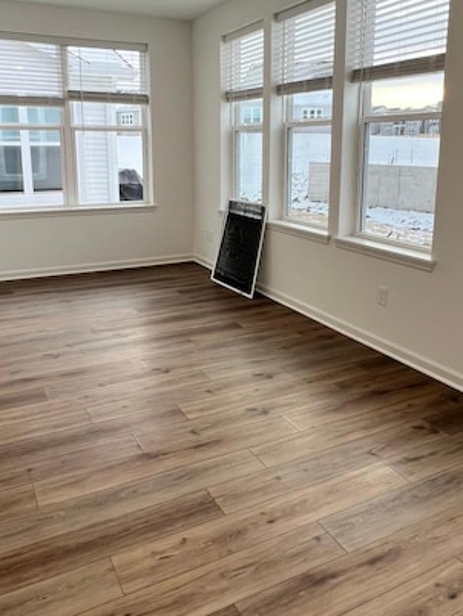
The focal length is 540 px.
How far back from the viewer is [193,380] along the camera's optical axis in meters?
3.23

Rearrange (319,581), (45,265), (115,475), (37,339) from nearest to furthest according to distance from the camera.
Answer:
(319,581) < (115,475) < (37,339) < (45,265)

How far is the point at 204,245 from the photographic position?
236 inches

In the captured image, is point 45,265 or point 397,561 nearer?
point 397,561

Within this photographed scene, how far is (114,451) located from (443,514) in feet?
4.58

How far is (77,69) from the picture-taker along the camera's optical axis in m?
5.17

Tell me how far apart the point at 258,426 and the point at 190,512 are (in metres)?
0.69

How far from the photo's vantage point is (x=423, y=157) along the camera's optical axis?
3.23 metres

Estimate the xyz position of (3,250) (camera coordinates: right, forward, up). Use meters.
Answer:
(-2.27, 5.32, 0.60)

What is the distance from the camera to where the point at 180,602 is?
5.73ft

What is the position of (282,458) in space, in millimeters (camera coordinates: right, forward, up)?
(225, 2482, -650)

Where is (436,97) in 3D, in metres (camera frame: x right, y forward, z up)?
(1.19, 3.05, 1.24)

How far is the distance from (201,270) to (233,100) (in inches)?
71.8

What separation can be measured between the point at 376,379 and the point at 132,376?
4.75 ft

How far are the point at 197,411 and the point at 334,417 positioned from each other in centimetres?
71

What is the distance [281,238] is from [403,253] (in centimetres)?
142

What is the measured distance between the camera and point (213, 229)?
5719mm

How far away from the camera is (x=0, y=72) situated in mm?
4893

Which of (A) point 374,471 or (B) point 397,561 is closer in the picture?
(B) point 397,561

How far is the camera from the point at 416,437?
265 cm

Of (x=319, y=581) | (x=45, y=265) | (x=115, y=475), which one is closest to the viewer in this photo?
(x=319, y=581)

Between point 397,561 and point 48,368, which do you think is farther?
point 48,368

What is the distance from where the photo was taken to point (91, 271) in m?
5.72
